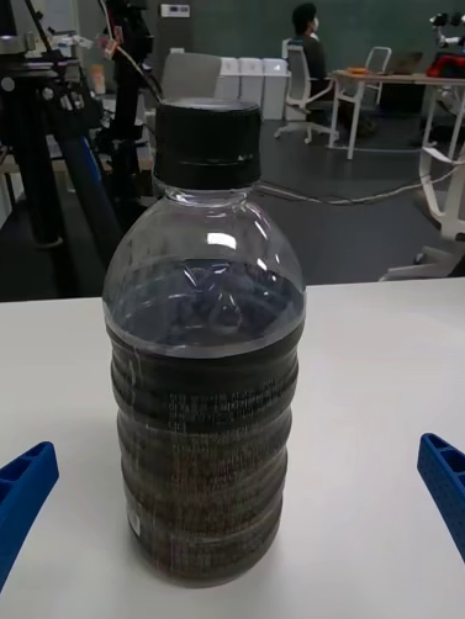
the bottle at (x=205, y=350) compared to the spot at (x=204, y=75), nearer	The bottle at (x=205, y=350)
the spot at (x=139, y=456) compared to the spot at (x=43, y=336), nearer	The spot at (x=139, y=456)
the spot at (x=56, y=591) compared to the spot at (x=259, y=379), nearer	The spot at (x=259, y=379)
depth of the spot at (x=460, y=38)	5098 mm
viewer distance to the spot at (x=450, y=37)	5324 mm
3D dist the bottle at (x=205, y=350) to the spot at (x=204, y=75)	2343 mm
